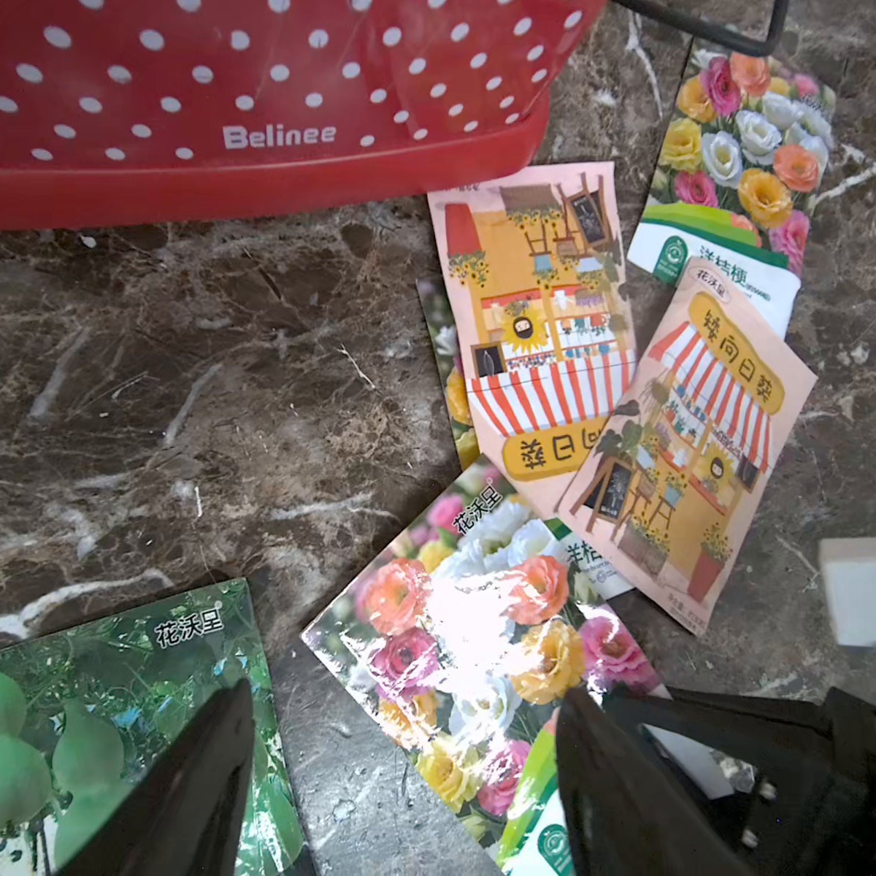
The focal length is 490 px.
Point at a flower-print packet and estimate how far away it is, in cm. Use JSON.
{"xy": [460, 636], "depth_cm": 22.8}
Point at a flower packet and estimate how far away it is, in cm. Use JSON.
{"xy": [747, 144], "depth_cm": 31.3}
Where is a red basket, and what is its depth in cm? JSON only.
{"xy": [66, 111], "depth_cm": 15.8}
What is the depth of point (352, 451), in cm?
23.7
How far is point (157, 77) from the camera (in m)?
0.152
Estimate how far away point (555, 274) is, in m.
0.262
